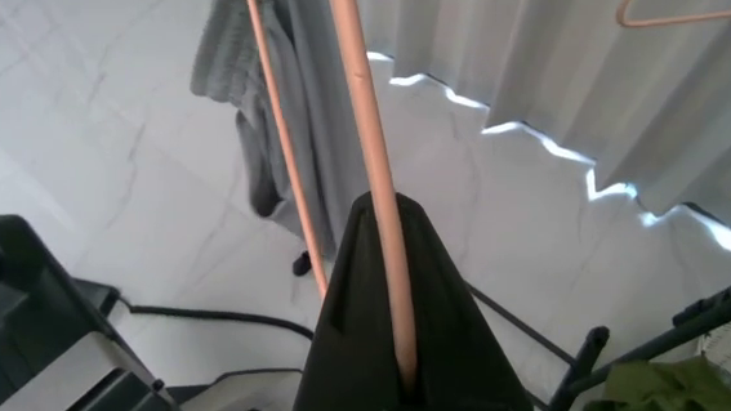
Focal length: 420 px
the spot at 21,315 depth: 397 mm
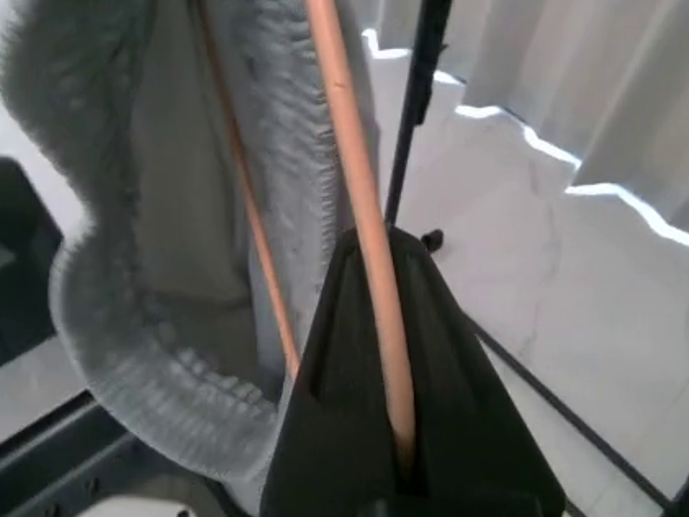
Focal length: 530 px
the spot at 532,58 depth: 1476 mm
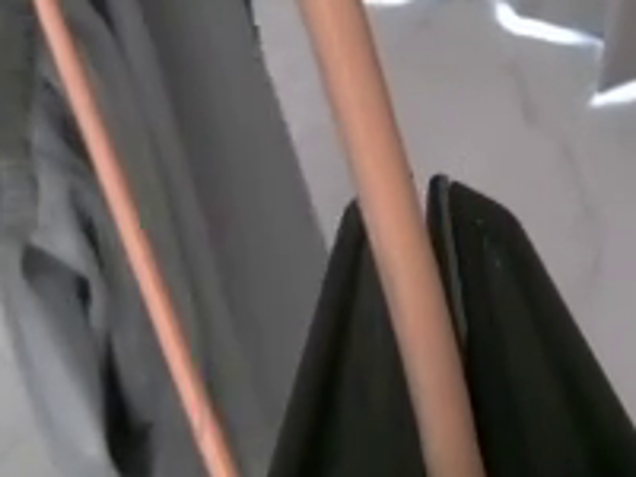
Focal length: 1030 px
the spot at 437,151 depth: 1460 mm
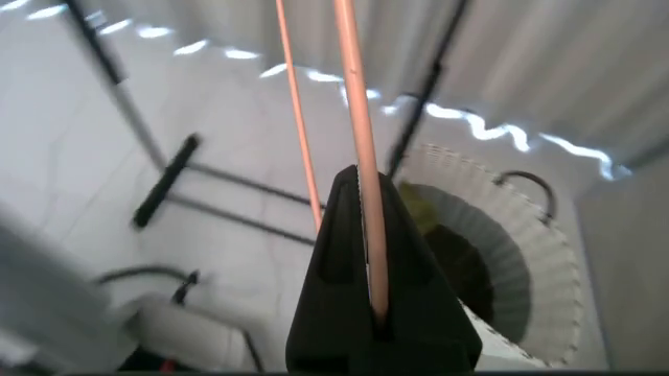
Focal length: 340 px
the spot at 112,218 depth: 1118 mm
